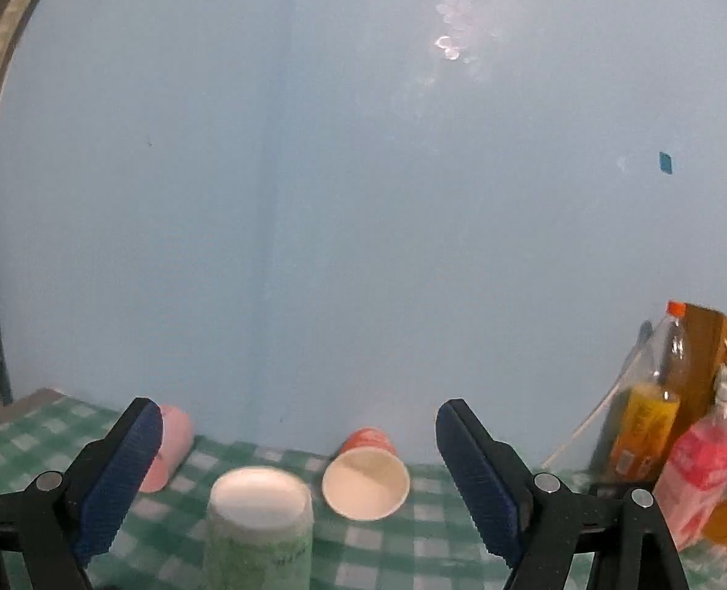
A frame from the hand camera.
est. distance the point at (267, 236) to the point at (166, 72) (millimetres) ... 282
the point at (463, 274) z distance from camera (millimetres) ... 438
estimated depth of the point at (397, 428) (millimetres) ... 464
